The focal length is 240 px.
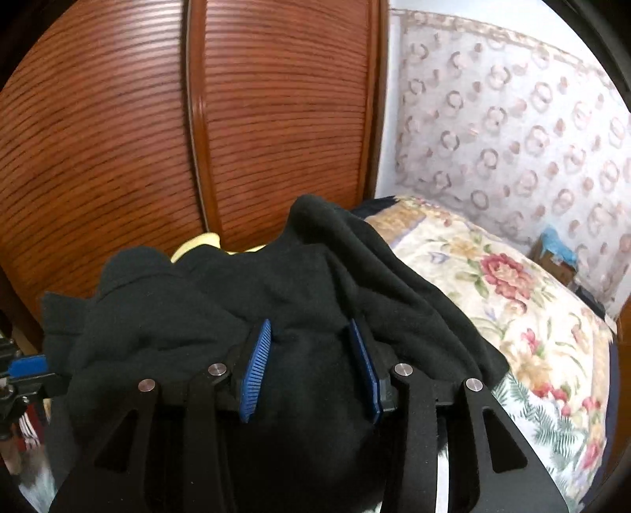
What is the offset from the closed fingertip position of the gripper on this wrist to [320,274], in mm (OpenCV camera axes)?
(5, -30, 3)

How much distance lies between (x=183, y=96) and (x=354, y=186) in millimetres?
756

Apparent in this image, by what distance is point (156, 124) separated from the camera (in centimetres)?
42.8

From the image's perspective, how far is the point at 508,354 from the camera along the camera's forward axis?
42.9 centimetres

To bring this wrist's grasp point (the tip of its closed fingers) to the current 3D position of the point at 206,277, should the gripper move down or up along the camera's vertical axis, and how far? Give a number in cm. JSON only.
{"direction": "up", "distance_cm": 2.8}

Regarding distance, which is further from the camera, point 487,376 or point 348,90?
point 348,90

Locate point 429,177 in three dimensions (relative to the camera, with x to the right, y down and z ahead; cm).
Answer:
(91.6, -64.5, 160.7)

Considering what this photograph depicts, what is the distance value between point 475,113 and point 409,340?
1784 mm

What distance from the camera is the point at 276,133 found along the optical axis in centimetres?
63.9

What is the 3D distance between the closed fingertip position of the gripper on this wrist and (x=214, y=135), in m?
0.585

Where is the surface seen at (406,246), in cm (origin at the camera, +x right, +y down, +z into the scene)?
(33.5, -5.4, 78.3)

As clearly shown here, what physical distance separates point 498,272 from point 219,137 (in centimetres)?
101.8

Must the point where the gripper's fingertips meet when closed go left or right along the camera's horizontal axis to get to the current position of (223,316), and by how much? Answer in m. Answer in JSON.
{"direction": "left", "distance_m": 0.042}

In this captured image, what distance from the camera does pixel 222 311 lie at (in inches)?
4.41

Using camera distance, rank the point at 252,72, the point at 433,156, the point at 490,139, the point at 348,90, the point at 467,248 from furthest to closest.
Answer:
the point at 433,156, the point at 490,139, the point at 467,248, the point at 348,90, the point at 252,72

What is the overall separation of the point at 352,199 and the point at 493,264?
66.0 centimetres

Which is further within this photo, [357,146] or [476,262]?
[357,146]

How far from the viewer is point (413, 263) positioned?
2.373ft

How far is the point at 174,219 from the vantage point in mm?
587

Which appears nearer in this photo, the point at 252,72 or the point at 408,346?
the point at 408,346

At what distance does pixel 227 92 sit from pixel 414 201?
35.46 inches

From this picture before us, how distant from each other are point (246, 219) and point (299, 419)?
0.699 metres

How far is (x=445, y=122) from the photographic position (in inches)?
51.22

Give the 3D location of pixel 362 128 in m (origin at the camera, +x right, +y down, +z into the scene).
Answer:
(0.216, -0.539, 0.858)

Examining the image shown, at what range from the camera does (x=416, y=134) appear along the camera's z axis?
59.79 inches

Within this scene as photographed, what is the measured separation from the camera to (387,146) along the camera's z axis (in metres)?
1.754

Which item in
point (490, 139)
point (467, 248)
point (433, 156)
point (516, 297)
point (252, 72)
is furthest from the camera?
point (433, 156)
